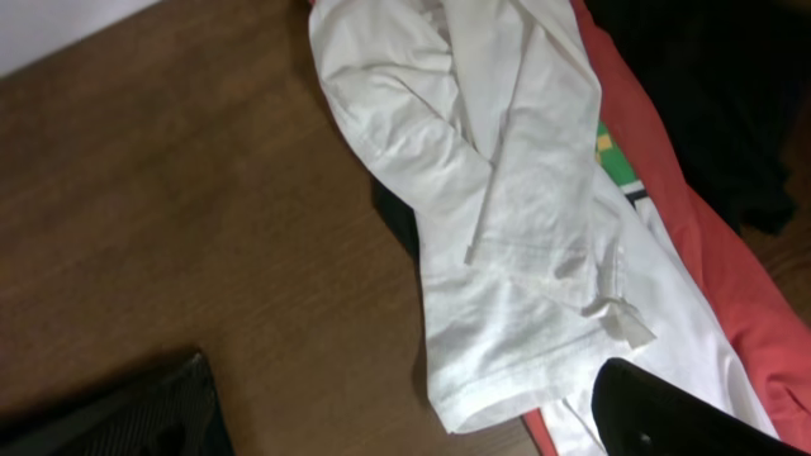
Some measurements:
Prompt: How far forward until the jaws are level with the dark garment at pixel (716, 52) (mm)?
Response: ~260 mm

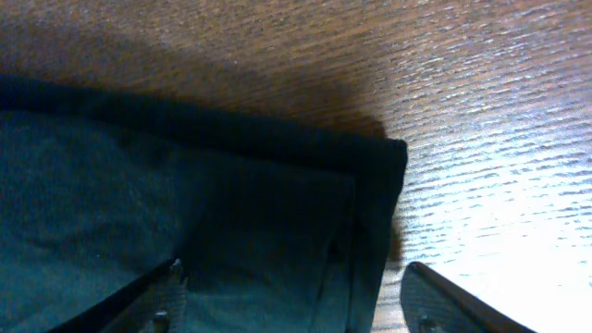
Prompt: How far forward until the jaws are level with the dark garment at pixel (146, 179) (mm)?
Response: ~18 mm

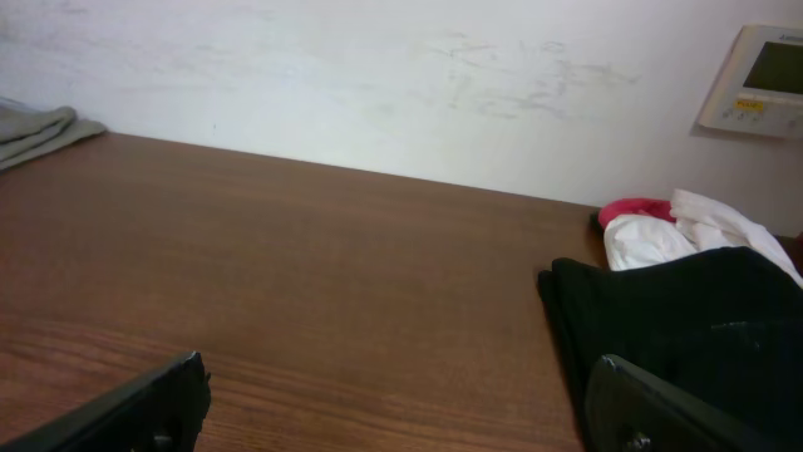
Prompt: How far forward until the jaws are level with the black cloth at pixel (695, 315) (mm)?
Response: ~230 mm

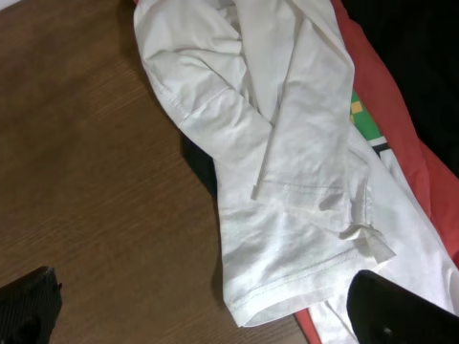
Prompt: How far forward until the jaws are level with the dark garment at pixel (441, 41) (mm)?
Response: ~258 mm

